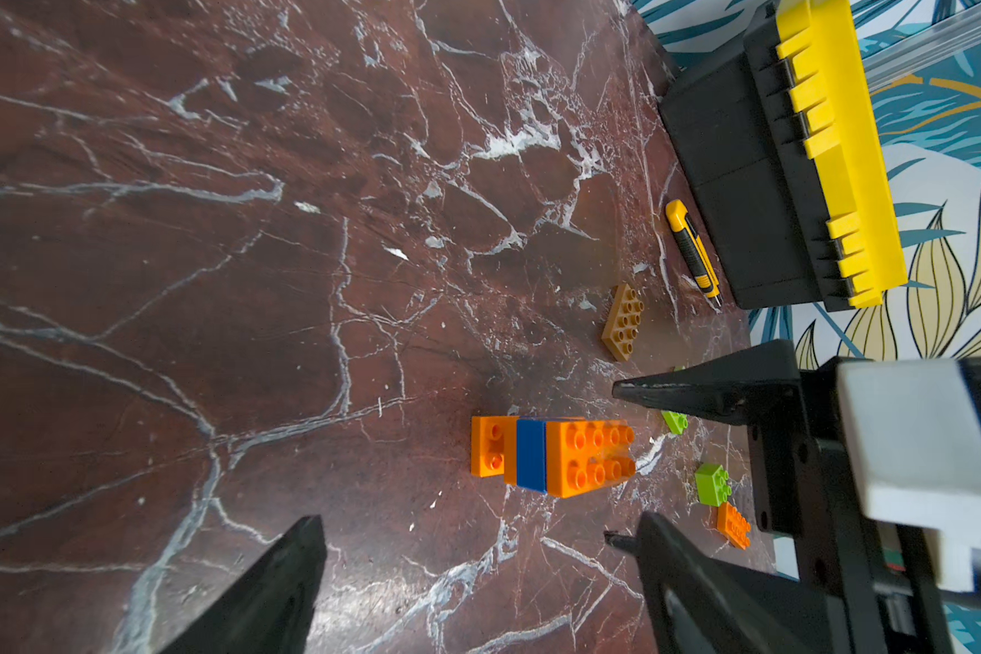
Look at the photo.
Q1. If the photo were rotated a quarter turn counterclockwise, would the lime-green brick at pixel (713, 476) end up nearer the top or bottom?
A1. Top

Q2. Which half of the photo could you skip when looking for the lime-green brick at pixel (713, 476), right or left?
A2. Left

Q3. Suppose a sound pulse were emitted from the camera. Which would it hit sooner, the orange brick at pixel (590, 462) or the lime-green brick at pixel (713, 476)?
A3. The orange brick

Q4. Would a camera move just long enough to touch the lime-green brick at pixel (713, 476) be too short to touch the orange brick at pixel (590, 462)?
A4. No

